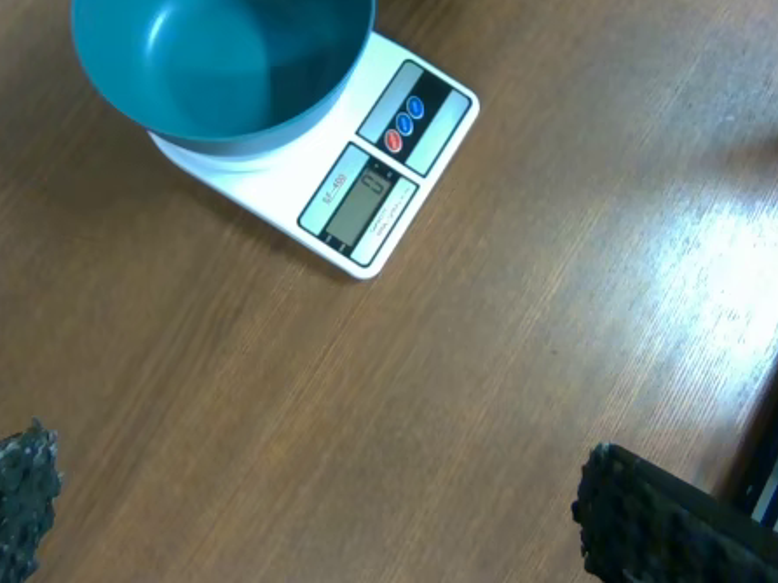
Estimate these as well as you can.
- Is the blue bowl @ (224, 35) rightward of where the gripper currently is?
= Nope.
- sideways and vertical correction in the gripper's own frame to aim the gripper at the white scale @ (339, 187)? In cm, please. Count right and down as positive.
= 0.8, 4.4
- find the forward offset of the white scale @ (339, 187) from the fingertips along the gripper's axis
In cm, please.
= 28.8
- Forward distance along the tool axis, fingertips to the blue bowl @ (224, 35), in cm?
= 33.7
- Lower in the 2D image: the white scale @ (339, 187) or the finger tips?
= The finger tips.
